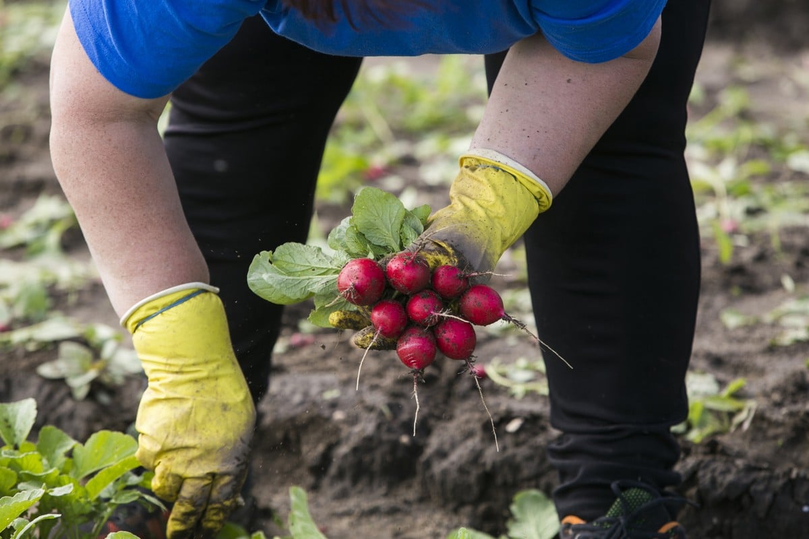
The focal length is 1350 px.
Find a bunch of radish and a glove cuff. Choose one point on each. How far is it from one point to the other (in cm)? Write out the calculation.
Bunch of radish: pixel (422, 311), depth ≈ 116.8 cm
Glove cuff: pixel (161, 307), depth ≈ 123.1 cm
Difference in the image plane ≈ 23.8 cm
Depth difference = 123.1 - 116.8 = 6.3 cm
Distance = sqrt(difference in the image plane^2 + depth difference^2) = sqrt(23.8^2 + 6.3^2) = 24.6 cm
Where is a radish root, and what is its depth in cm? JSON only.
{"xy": [484, 404], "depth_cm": 121.4}
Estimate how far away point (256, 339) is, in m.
1.50
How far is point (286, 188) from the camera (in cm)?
149.0
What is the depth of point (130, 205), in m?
1.20
